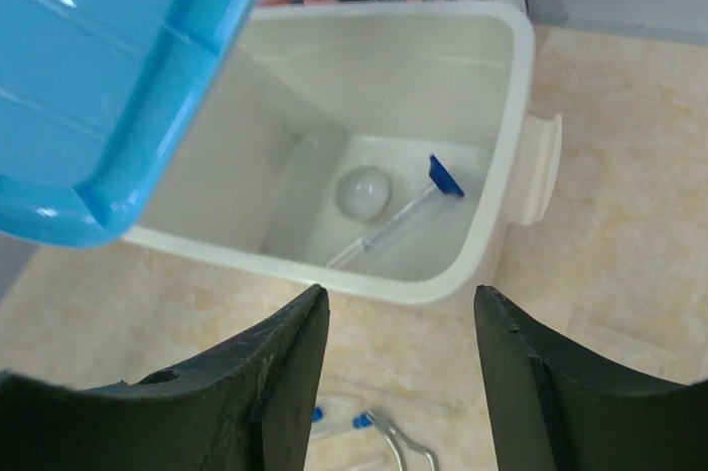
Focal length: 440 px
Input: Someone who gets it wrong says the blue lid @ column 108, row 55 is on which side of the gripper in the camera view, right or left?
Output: Right
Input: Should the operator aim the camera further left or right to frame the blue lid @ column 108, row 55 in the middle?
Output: Left
